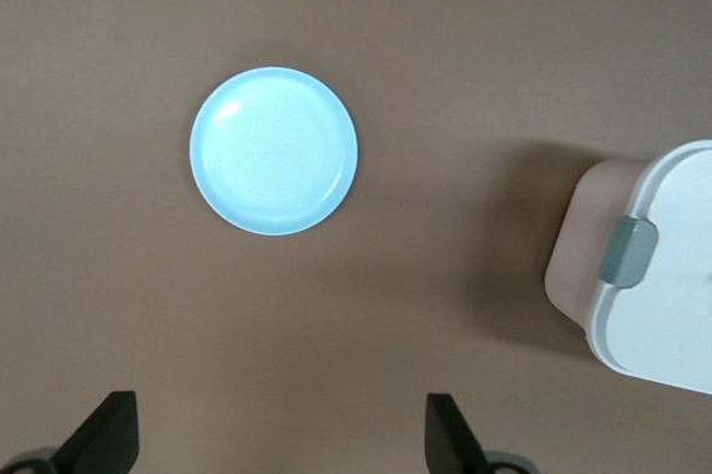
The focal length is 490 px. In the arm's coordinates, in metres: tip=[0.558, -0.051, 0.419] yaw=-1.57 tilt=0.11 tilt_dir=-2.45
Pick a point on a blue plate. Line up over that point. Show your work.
Blue plate: pixel (272, 149)
Going straight down, the gripper lands at: (276, 228)
Offset right in the picture ~ -0.003 m
Offset up in the picture ~ 0.090 m
Picture right, in the arm's axes = (cos(yaw), sin(yaw)) = (cos(-1.57), sin(-1.57)) = (0.001, -1.000)
Picture up, in the arm's axes = (-sin(yaw), cos(yaw)) = (1.000, 0.001)
Move = offset right * picture right + offset up * picture up = -0.003 * (0.001, -1.000) + 0.090 * (1.000, 0.001) = (0.090, 0.003) m
New position = tip + move = (0.558, -0.051) + (0.090, 0.003) = (0.648, -0.048) m
Distance to move = sqrt(0.090**2 + 0.003**2) = 0.090 m
Lined up before the move (within 0.02 m)? 0.090 >= 0.02, so no
